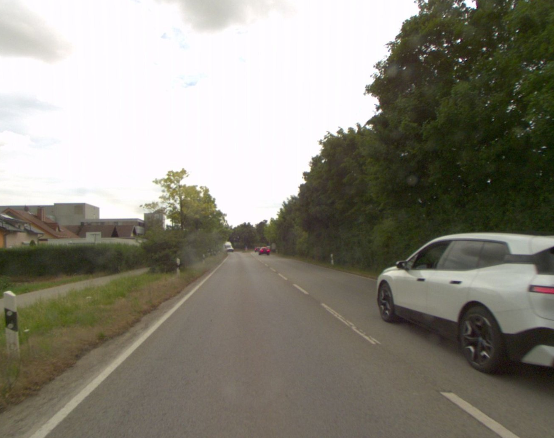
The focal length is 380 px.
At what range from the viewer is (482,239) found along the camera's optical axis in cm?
1247

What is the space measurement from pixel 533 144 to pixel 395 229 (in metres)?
9.80

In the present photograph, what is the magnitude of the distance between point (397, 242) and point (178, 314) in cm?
1292

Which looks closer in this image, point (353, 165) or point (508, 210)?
point (508, 210)

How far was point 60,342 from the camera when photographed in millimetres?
5799

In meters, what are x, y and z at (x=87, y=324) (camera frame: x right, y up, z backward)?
(-3.50, -1.94, -6.59)

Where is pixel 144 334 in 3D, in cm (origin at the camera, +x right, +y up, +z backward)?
(-259, -224, -705)

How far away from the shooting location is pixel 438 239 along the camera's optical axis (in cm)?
1475

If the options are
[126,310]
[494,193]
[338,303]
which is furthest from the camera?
[494,193]

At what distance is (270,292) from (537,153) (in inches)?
327

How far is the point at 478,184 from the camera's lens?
12371 mm

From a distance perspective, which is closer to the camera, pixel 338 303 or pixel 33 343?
pixel 33 343

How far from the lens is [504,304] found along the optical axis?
4.25 meters

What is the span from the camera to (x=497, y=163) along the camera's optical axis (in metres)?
9.84

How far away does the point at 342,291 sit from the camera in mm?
13607

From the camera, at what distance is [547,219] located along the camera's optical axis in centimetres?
1024

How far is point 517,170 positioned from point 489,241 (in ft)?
8.78

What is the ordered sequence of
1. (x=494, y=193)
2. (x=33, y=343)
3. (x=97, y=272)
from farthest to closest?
(x=97, y=272)
(x=494, y=193)
(x=33, y=343)

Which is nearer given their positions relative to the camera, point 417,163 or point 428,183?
point 417,163

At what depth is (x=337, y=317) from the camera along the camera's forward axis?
860 cm

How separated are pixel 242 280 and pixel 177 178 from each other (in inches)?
486

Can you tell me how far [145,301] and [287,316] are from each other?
434cm

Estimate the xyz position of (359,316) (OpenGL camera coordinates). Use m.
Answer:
(1.82, -2.24, -8.78)
